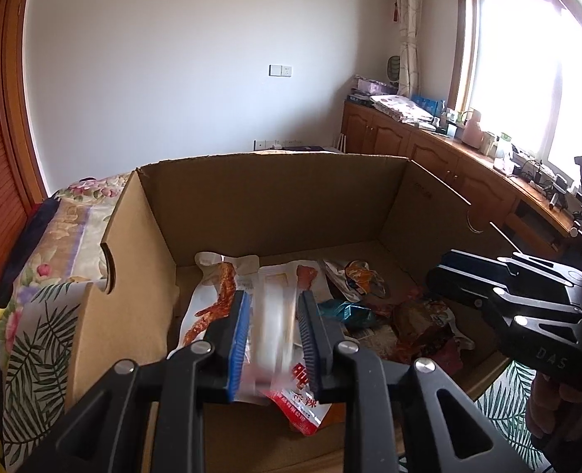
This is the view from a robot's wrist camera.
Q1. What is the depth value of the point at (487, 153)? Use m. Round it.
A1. 1.12

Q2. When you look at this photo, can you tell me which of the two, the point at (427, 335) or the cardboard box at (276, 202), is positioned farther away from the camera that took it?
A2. cardboard box at (276, 202)

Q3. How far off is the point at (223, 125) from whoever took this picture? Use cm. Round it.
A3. 167

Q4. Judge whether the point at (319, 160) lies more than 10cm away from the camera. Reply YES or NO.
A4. YES

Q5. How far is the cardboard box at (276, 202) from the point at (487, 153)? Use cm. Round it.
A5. 154

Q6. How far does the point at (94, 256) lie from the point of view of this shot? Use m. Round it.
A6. 0.54

